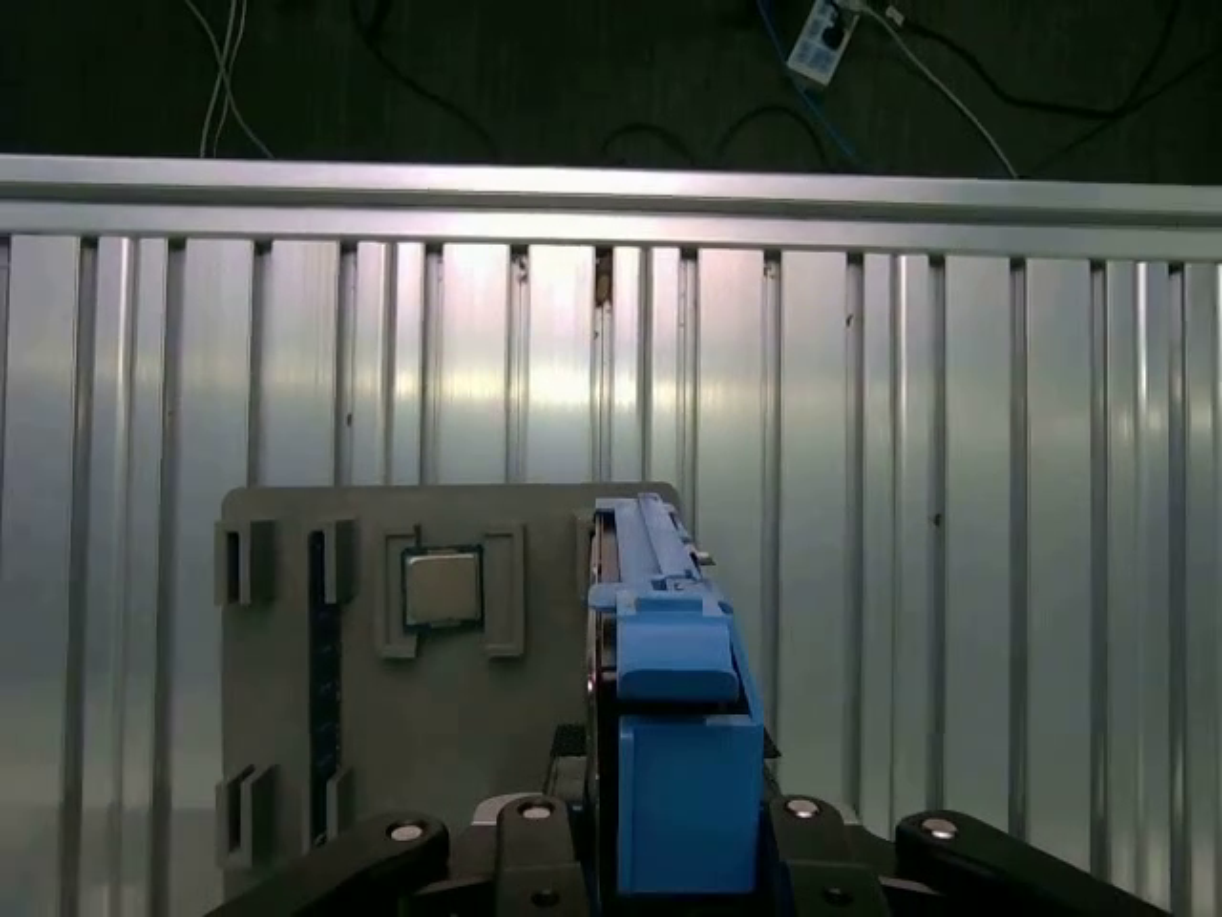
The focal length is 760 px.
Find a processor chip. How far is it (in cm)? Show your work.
Pixel: (443, 587)
Edge pixels: (441, 549), (444, 625)
Apparent span = √((444 - 441)² + (625 - 549)²) = 76 px
Actual span ≈ 3.4 cm
Distance = focal length · actual span / apparent span = 760 · 3.4 / 76 = 34.0 cm
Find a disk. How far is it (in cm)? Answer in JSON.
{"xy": [669, 726], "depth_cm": 10.9}
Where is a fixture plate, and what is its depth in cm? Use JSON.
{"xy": [499, 767], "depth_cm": 34.2}
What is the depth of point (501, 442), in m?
0.355
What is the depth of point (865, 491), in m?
0.361
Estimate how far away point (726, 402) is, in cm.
35.9
